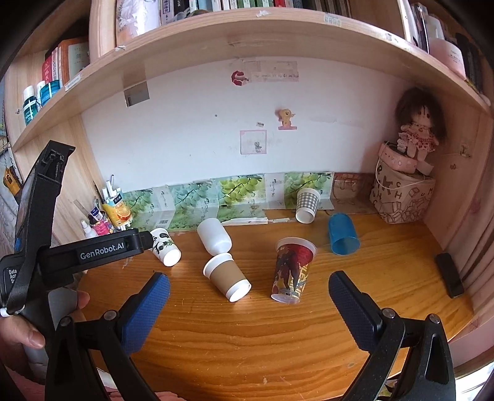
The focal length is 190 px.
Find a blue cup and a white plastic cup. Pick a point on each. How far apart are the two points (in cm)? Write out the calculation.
Blue cup: at (343, 224), depth ≈ 42.0 cm
White plastic cup: at (216, 241), depth ≈ 43.1 cm
Difference in the image plane ≈ 30.4 cm
Depth difference = 43.1 - 42.0 = 1.1 cm
Straight-line distance = sqrt(difference in the image plane^2 + depth difference^2) = sqrt(30.4^2 + 1.1^2) = 30.4 cm
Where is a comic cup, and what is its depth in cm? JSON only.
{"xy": [295, 252], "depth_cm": 35.1}
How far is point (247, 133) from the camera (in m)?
0.47
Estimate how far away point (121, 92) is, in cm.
36.0
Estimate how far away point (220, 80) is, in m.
0.38
